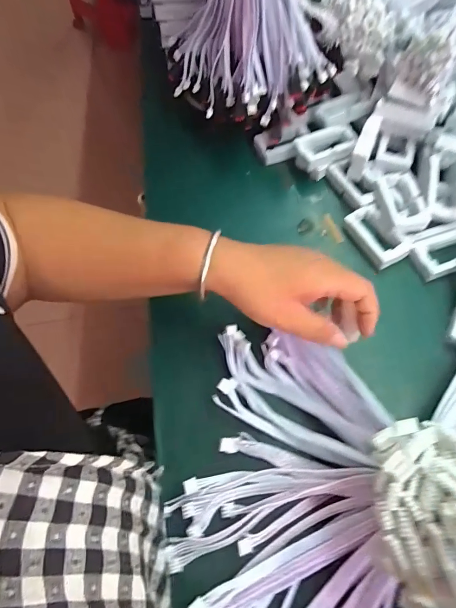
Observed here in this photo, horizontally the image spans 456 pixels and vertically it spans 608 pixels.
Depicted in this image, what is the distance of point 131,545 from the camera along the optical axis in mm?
198

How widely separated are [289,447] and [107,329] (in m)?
0.256

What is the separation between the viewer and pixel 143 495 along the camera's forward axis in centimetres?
22.0

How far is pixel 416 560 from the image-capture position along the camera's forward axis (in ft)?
0.645

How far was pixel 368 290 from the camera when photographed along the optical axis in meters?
0.260

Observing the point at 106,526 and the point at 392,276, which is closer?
the point at 106,526

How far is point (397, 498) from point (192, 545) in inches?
5.79

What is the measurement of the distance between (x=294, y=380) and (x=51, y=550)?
0.202 metres

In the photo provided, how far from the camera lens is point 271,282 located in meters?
0.264

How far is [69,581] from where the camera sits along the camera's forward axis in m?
0.170

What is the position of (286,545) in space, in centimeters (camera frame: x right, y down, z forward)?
(4.4, 16.9, 26.9)

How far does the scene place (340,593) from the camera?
254 mm

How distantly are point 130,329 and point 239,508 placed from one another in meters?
0.244

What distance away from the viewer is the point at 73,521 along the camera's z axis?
0.181 meters

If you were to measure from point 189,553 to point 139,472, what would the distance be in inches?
3.58

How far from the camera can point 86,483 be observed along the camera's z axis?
0.192m

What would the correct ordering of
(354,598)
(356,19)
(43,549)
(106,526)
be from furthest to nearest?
(356,19) → (354,598) → (106,526) → (43,549)

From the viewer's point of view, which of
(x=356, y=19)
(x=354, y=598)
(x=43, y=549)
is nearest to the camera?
(x=43, y=549)

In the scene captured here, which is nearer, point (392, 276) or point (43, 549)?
point (43, 549)

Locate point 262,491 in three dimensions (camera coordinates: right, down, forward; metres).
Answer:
(0.029, 0.139, 0.285)

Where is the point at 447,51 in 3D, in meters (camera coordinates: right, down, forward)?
(0.217, -0.249, 0.327)

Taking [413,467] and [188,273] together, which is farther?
[188,273]

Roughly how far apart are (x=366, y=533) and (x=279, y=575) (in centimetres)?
6.6
